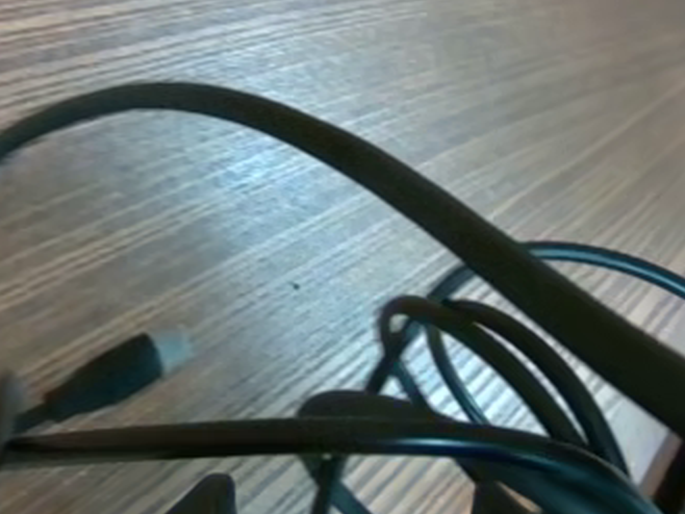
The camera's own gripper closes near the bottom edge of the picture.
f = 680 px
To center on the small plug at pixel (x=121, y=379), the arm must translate left.
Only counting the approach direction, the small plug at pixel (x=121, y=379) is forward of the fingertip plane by 7.4 cm.
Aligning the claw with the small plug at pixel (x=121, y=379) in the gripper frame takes 6.1 cm to the left and 3.0 cm down.
